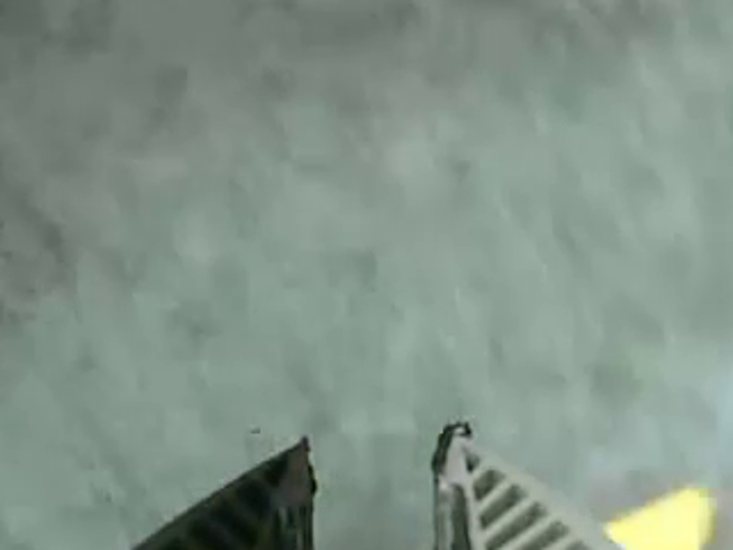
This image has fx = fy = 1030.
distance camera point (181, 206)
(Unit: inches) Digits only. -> 5.9
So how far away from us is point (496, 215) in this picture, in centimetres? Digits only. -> 13.7
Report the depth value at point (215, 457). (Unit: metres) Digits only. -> 0.137
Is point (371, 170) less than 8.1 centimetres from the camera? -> No.
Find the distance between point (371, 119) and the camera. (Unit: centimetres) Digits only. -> 14.6
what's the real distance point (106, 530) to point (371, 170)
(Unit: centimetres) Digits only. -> 6.1
